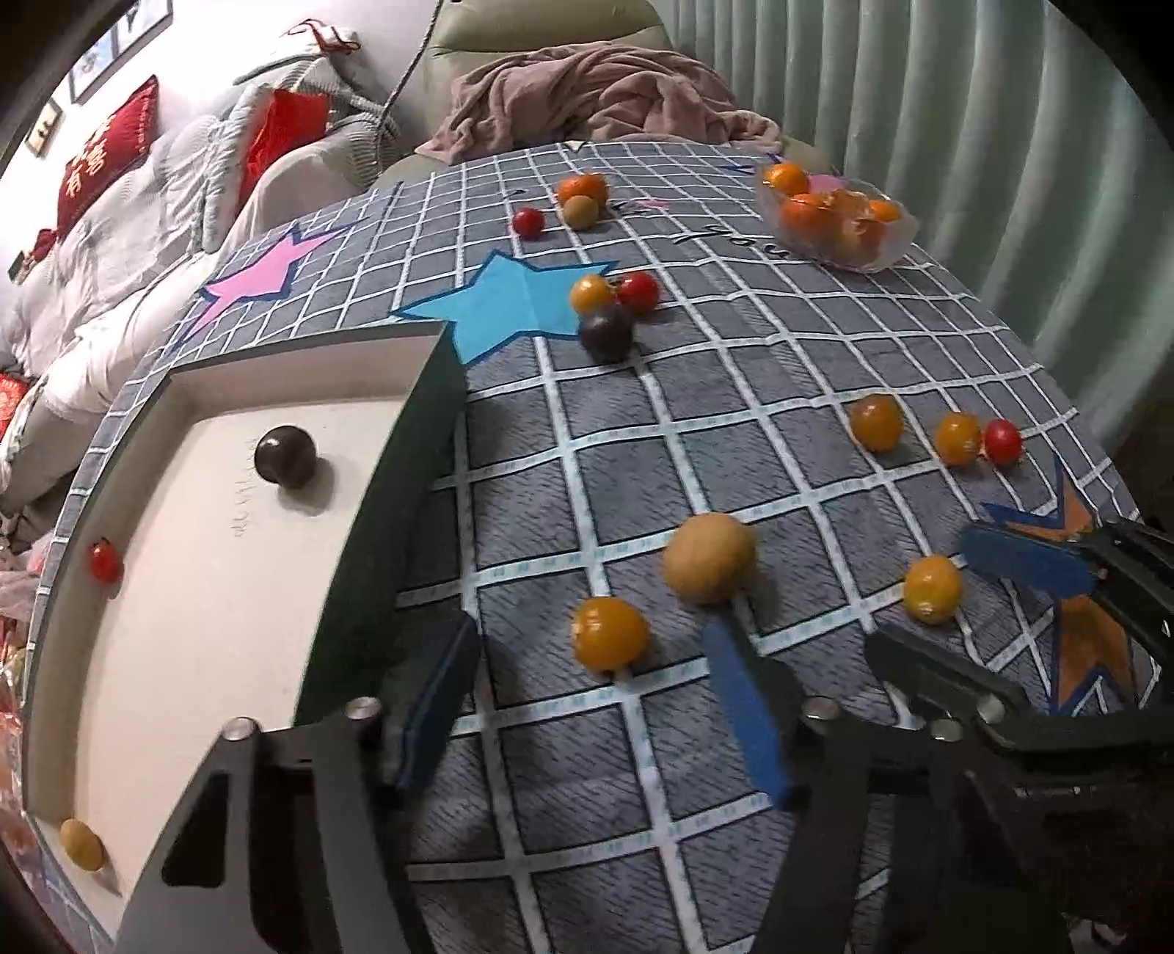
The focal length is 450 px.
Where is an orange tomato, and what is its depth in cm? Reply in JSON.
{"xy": [611, 633], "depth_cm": 11.1}
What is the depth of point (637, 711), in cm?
11.3
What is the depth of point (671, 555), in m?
0.121
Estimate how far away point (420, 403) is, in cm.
14.2
